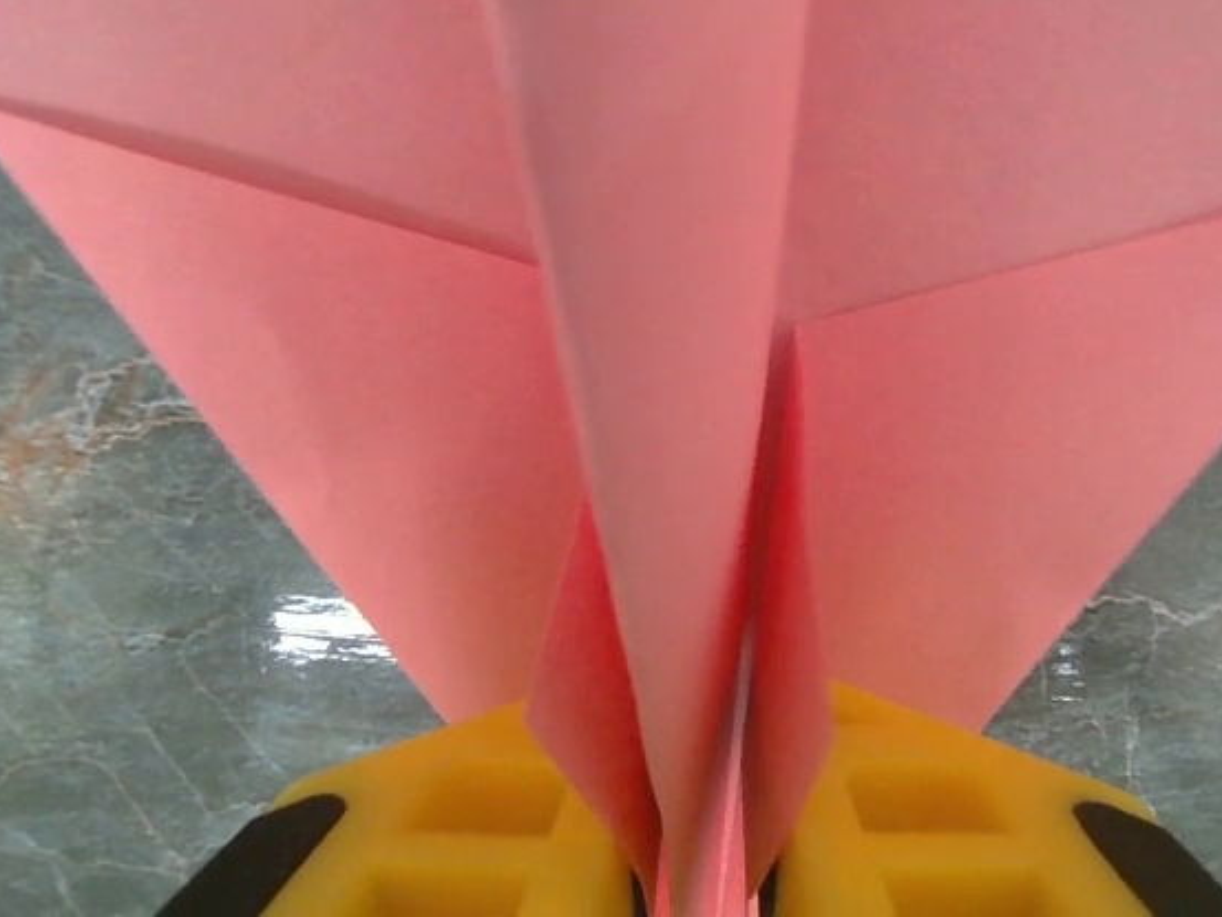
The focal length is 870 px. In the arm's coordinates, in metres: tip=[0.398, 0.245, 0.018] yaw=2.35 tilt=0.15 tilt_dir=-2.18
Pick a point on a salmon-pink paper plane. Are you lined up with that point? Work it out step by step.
Salmon-pink paper plane: at (714, 277)
Where the gripper would land: (710, 704)
Error right in the picture ~ 0.001 m
Error up in the picture ~ 0.048 m
Picture right, in the arm's axes = (cos(yaw), sin(yaw)) = (cos(2.35), sin(2.35)) = (-0.703, 0.711)
Picture up, in the arm's axes = (-sin(yaw), cos(yaw)) = (-0.711, -0.703)
Move = error right * picture right + error up * picture up = 0.001 * (-0.703, 0.711) + 0.048 * (-0.711, -0.703) = (-0.035, -0.033) m
Target = tip + move = (0.398, 0.245) + (-0.035, -0.033) = (0.363, 0.212) m
Distance to move = sqrt((-0.035)**2 + (-0.033)**2) = 0.048 m
Lined up (within 0.02 m)? 0.048 >= 0.02, so no
